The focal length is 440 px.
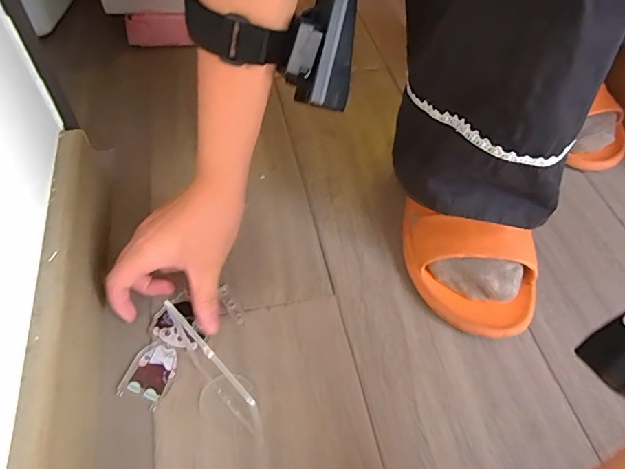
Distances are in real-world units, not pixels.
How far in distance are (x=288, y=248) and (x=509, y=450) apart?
0.225 metres

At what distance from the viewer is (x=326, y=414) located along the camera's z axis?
1.027ft

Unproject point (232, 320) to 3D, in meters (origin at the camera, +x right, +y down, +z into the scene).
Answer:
(-0.063, 0.067, 0.350)

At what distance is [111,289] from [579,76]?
0.322 m

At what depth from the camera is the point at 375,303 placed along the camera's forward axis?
0.372 metres

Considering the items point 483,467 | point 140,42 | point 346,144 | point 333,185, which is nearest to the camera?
point 483,467

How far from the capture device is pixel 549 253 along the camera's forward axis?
41.2 centimetres

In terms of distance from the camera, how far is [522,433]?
1.021 feet

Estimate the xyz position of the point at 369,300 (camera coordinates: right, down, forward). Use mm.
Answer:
(48, 56, 372)

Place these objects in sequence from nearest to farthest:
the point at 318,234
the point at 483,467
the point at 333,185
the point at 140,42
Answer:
the point at 483,467
the point at 318,234
the point at 333,185
the point at 140,42

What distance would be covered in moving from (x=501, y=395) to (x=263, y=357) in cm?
17.9

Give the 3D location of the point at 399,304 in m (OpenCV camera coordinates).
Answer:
(0.073, 0.058, 0.372)

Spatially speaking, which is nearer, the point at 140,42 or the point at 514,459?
the point at 514,459

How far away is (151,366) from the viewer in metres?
0.327

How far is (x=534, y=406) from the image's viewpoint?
327 mm

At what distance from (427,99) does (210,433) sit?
0.277 meters

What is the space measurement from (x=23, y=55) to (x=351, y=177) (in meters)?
0.290

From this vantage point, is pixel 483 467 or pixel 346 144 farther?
pixel 346 144

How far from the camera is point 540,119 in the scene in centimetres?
24.7

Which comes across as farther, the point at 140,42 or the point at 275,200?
the point at 140,42

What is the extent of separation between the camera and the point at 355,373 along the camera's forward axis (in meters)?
0.332

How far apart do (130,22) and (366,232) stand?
0.388 m

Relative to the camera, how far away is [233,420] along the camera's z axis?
30.8cm
